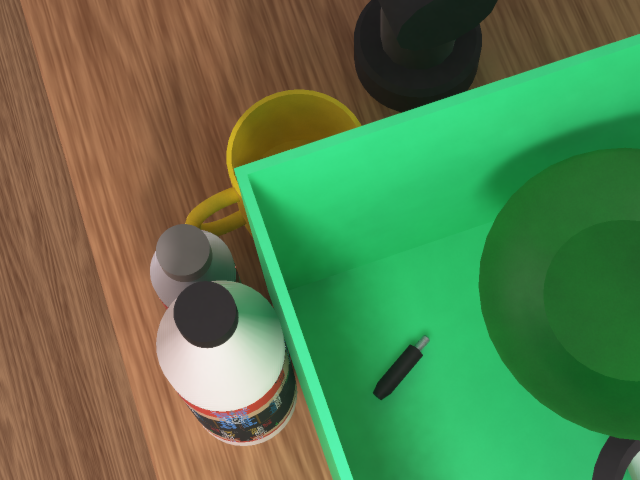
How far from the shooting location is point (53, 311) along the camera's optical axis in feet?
4.87

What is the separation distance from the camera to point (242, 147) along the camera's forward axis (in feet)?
2.58

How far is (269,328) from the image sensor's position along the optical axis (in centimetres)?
64.1

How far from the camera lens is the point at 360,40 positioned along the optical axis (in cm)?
82.2

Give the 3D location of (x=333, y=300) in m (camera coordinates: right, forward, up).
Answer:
(0.009, 0.801, -0.039)

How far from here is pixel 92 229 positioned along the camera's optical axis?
2.707 ft

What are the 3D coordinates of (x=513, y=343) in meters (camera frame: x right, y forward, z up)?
(0.098, 0.633, -0.053)

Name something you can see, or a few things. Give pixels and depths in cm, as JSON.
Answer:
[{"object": "plug", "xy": [400, 369], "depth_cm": 77.5}]

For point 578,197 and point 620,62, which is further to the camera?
point 578,197

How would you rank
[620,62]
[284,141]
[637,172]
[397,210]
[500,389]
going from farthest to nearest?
[284,141]
[500,389]
[397,210]
[637,172]
[620,62]

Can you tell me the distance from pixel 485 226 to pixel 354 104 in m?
0.12

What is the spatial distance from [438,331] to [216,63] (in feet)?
0.79

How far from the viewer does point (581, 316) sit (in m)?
0.65

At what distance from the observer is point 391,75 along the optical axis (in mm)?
814

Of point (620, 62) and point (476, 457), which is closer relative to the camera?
point (620, 62)

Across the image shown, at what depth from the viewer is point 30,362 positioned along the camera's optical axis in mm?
1467

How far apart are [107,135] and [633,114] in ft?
1.15

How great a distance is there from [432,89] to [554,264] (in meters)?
0.19
